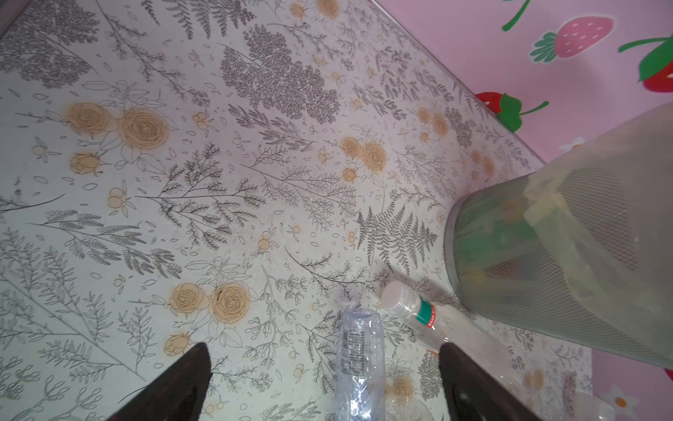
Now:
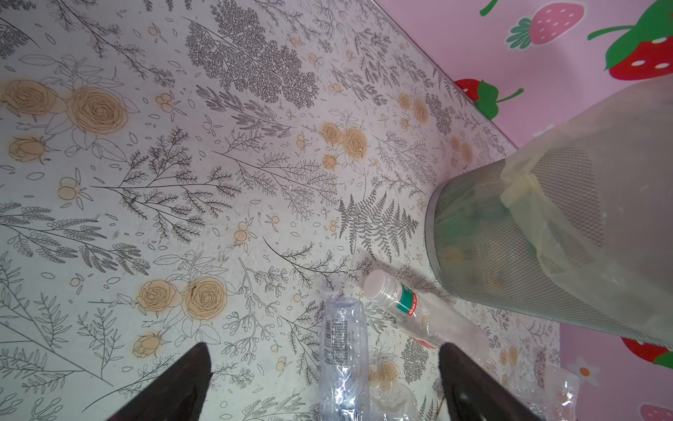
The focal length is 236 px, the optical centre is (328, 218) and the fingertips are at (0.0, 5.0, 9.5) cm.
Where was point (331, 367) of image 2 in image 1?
[347, 377]
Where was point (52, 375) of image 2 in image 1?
[94, 367]
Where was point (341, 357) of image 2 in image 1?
[357, 368]
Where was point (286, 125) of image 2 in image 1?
[309, 140]
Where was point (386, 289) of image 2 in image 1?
[404, 300]
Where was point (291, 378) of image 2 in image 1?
[308, 386]
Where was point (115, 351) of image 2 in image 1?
[148, 348]
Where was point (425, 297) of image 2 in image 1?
[443, 311]
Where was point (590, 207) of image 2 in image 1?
[621, 229]
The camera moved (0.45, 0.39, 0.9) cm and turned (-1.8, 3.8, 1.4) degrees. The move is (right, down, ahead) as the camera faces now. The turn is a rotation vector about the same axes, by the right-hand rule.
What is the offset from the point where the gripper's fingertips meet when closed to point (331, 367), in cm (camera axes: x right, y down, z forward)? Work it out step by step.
Same point in image 1: (347, 377)
Lens distortion: small
Corrected for the turn = (347, 377) rotated by (1.8, -3.8, -1.4) degrees = (335, 366)
Shift in x = 335 - 331 = 4 px, too small to triangulate
Depth ≈ 24.6 cm
Right of the camera ≈ 0.3 cm
Down from the camera ≈ 14.5 cm
Offset = (right, down, depth) - fingertips = (0.3, 14.5, 24.6) - (0.0, 5.0, 9.5) = (0.3, 9.5, 15.1) cm
If I closed now, would that point be between the fingertips? no
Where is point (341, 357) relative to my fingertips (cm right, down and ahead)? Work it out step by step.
Same point in image 1: (357, 368)
Lens distortion: small
Corrected for the turn = (357, 368) rotated by (1.8, -3.8, -1.4) degrees = (344, 356)
Shift in x = 344 - 341 = 3 px, too small to triangulate
Depth ≈ 24.1 cm
Right of the camera ≈ 1.3 cm
Down from the camera ≈ 13.3 cm
Offset = (right, down, depth) - fingertips = (1.3, 13.3, 24.1) - (0.0, 5.0, 9.5) = (1.3, 8.3, 14.6) cm
If I closed now, would that point be between the fingertips? no
